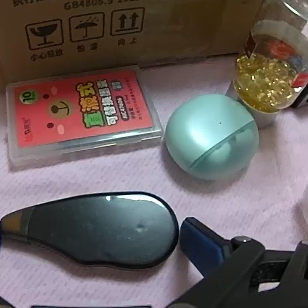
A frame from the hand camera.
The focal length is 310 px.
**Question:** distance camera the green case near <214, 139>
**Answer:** roughly 16.4cm

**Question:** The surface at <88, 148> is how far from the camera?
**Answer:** roughly 16.5cm

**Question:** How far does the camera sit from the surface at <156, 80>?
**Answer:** roughly 20.5cm

